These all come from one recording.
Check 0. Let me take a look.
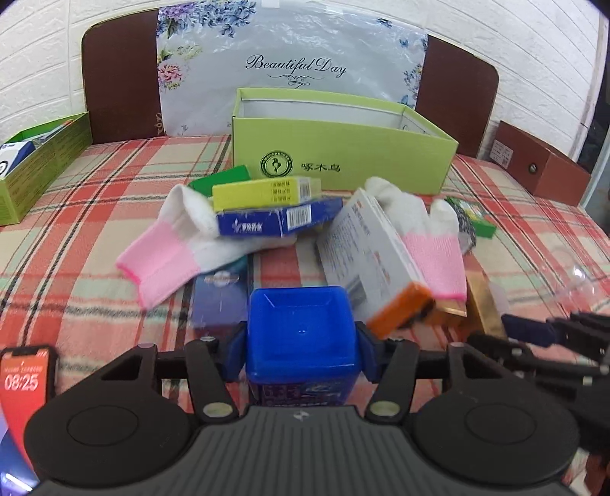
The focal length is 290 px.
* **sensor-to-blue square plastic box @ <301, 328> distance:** 12.8 cm.
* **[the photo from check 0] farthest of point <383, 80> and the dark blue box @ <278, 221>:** Point <383, 80>.
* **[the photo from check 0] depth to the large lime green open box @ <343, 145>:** 28.6 cm.
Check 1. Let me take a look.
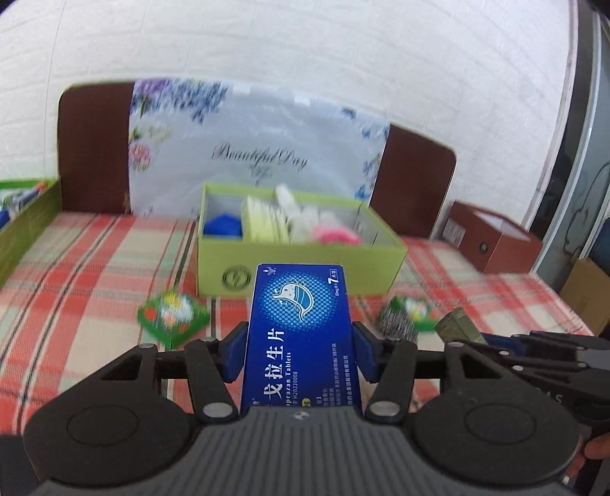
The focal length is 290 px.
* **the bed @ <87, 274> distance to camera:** 30.2 cm.
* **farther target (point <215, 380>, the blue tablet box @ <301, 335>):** The blue tablet box @ <301, 335>.
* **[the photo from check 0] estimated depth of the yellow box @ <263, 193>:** 18.8 cm.
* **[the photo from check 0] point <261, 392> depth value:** 11.4 cm.
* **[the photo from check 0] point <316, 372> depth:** 10.9 cm.
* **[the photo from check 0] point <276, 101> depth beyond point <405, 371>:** 29.5 cm.
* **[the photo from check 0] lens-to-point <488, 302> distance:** 19.3 cm.
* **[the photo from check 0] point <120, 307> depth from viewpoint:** 18.4 cm.
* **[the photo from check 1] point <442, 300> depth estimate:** 44.5 cm.
